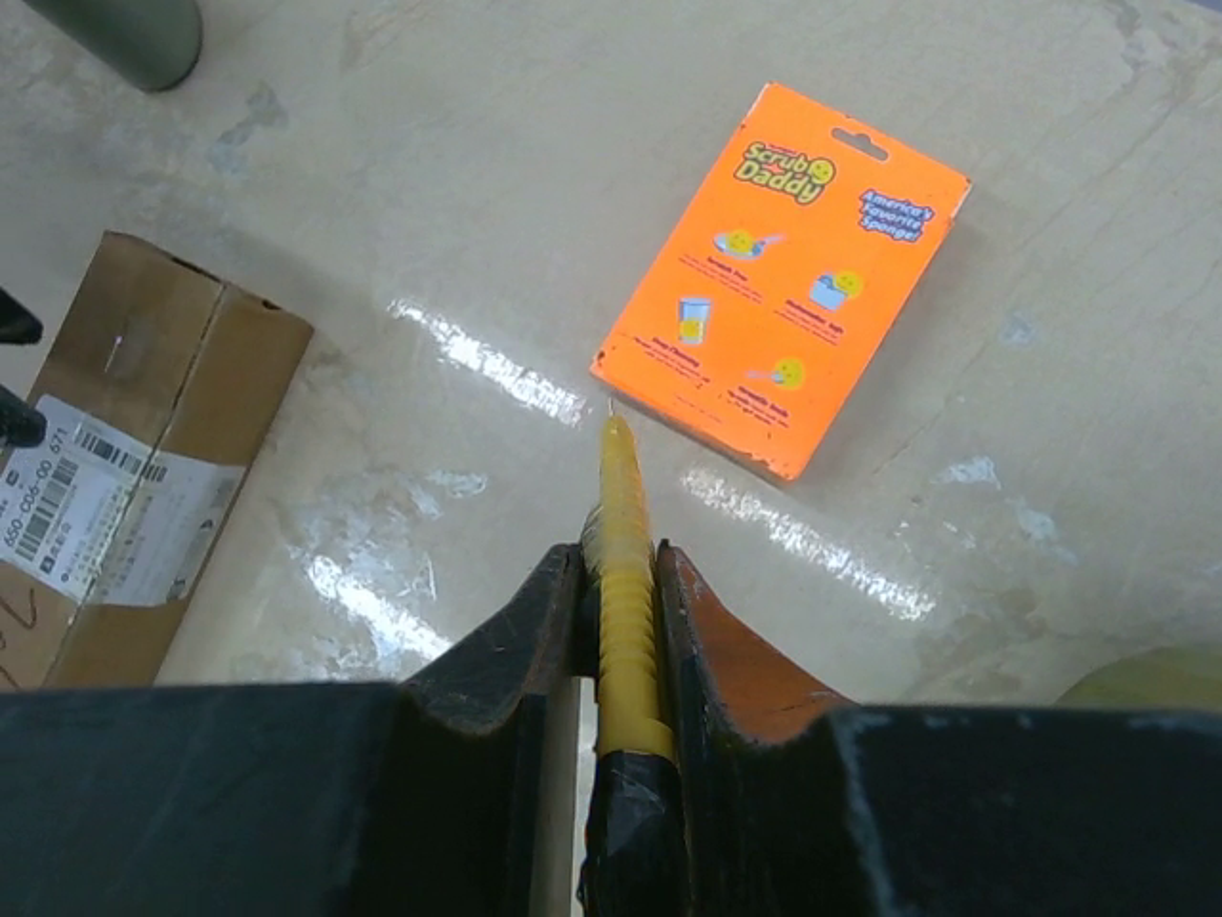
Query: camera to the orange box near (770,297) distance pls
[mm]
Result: 326 millimetres
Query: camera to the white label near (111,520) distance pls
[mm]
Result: 333 millimetres
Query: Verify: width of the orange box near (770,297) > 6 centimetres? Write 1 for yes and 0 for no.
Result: 1
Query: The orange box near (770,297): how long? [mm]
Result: 155 millimetres
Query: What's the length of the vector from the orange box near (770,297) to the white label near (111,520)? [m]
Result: 0.31 metres
